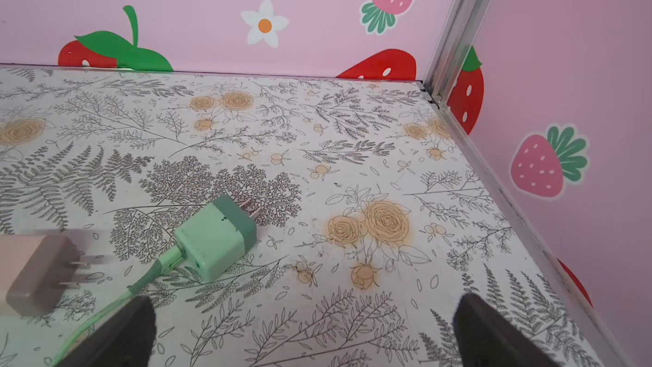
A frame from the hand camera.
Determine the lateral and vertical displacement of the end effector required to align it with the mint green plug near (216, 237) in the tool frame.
6.5 centimetres left; 7.0 centimetres down.
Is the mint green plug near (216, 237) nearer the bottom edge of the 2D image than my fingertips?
No.
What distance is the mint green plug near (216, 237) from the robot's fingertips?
Around 14.2 centimetres.
